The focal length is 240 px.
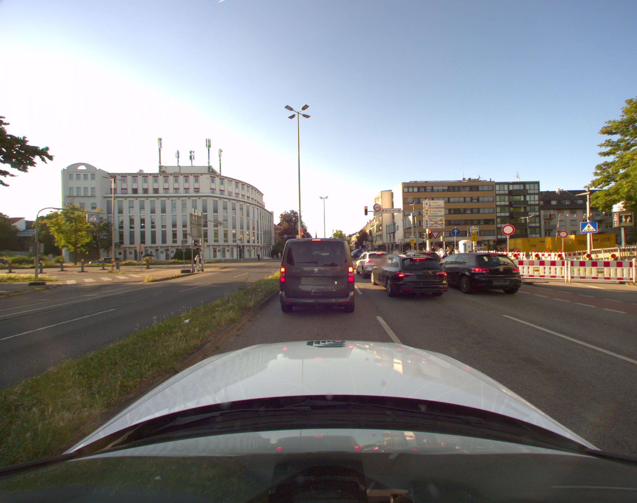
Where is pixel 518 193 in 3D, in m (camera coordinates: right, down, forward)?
(49.25, -13.95, 59.98)

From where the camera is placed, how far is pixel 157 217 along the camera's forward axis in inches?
2226

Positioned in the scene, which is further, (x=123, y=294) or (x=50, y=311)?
(x=123, y=294)

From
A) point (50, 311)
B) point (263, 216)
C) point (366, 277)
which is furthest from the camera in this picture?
point (263, 216)

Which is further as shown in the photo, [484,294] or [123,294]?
[123,294]

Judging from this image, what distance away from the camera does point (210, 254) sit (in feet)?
188

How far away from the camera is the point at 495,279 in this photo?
788 centimetres

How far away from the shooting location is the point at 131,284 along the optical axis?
15.1 metres

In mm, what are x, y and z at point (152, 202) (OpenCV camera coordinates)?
(-40415, -11108, 56630)

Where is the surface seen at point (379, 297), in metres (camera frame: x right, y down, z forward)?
(1.87, 1.54, 7.84)

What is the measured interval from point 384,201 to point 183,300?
64.5m

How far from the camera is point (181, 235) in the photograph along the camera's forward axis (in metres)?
57.1

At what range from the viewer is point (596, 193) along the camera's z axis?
1765cm

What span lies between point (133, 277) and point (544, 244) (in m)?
50.6

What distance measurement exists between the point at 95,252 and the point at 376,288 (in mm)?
66478

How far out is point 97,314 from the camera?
6.48 m

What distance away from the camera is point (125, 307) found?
731 centimetres

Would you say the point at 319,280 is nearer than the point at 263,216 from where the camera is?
Yes

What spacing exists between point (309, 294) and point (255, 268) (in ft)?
65.8

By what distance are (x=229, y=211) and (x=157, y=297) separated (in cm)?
5597

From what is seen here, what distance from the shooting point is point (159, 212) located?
5664cm

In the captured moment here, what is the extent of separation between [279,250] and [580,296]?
74.1 m

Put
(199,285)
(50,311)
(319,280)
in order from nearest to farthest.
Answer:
(319,280) < (50,311) < (199,285)
